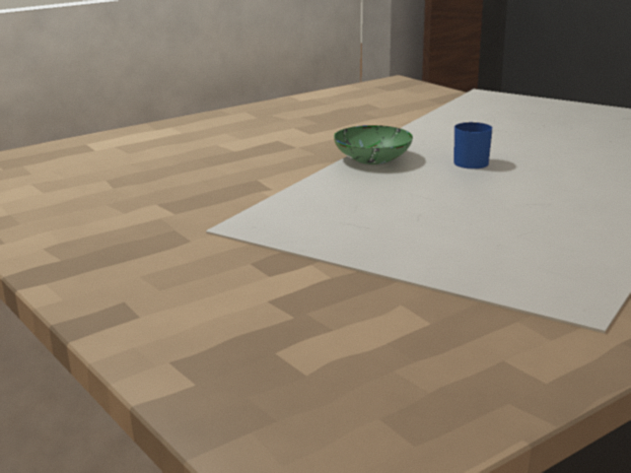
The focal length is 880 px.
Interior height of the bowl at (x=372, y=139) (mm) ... 22
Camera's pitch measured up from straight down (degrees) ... 67
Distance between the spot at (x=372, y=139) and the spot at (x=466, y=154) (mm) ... 126
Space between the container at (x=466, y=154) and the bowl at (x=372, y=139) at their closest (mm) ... 46
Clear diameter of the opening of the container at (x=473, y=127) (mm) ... 41
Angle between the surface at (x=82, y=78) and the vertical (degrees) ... 0
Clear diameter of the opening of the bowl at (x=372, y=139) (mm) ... 89
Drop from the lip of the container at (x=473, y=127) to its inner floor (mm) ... 40
